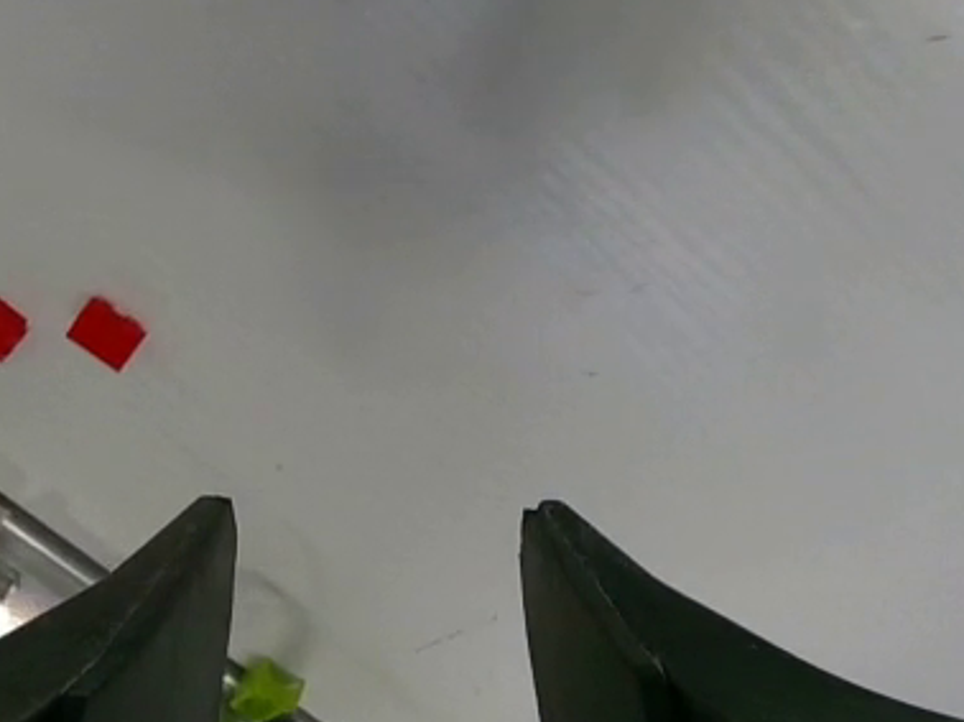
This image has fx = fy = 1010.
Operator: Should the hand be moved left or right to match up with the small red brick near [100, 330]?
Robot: left
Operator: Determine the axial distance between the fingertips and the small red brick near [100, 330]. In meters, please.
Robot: ~0.09 m
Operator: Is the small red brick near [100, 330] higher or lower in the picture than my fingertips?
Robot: higher
